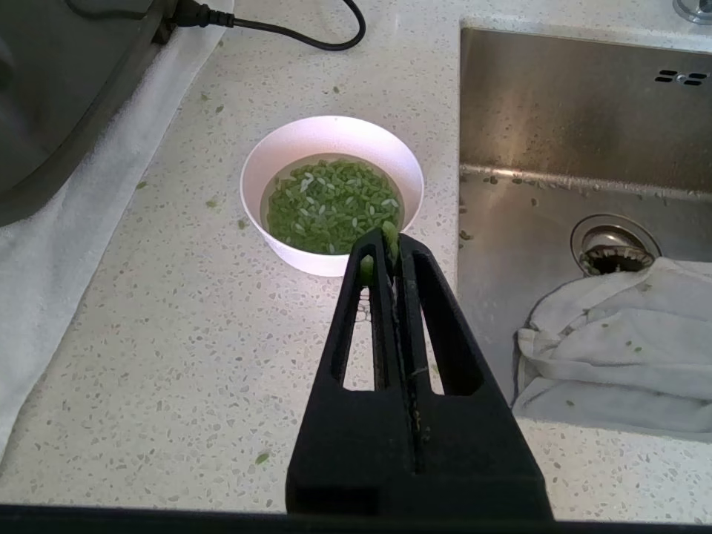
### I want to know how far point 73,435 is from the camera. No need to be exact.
Roughly 11 in.

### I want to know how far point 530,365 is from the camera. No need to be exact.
Roughly 20 in.

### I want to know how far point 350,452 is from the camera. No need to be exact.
Roughly 3 in.

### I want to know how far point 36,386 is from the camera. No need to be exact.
Roughly 12 in.

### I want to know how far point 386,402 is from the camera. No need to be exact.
Roughly 3 in.

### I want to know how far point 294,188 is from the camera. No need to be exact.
Roughly 13 in.

